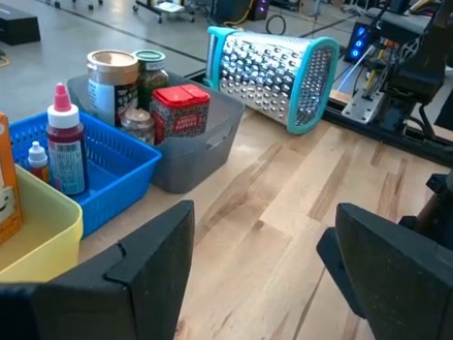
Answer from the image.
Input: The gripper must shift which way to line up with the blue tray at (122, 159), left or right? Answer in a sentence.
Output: With respect to the fingers, the blue tray at (122, 159) is located on the left.
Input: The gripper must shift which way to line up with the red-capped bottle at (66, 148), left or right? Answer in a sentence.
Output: With respect to the fingers, the red-capped bottle at (66, 148) is located on the left.
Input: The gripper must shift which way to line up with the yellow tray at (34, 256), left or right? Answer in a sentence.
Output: With respect to the fingers, the yellow tray at (34, 256) is located on the left.
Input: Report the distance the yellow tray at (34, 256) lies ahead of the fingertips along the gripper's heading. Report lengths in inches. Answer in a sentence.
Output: The forward offset of the yellow tray at (34, 256) from the gripper's fingertips along the approach axis is 3.5in.
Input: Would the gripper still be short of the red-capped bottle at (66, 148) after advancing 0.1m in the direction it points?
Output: Yep.
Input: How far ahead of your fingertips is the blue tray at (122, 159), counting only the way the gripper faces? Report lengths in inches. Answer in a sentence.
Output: The approach depth from the fingertips to the blue tray at (122, 159) is about 10.3in.
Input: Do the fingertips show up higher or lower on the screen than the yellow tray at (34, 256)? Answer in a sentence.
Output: The fingertips are higher in the photo.
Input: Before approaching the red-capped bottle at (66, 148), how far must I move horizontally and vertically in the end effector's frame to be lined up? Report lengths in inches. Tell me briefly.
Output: Go 7.0in left and 1.9in down.
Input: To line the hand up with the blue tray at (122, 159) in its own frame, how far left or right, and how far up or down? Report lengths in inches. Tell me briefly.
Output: It's 5.6in left and 3.1in down.
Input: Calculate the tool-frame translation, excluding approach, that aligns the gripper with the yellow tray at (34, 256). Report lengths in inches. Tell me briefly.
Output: Move the gripper 5.8in left and 3.3in down.
